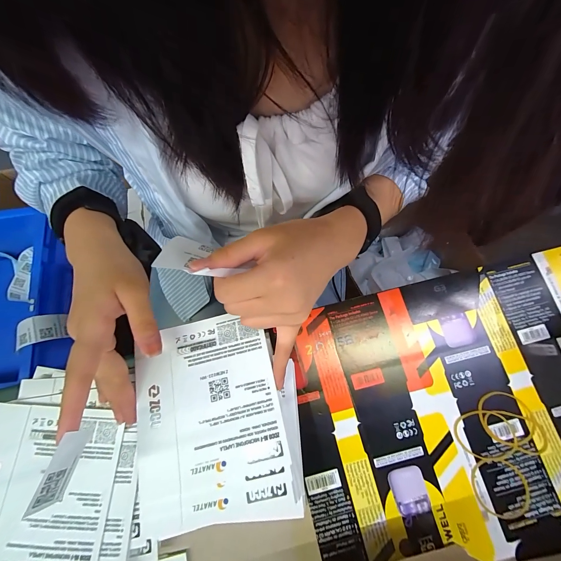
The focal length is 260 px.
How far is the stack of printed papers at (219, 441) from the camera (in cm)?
20.1
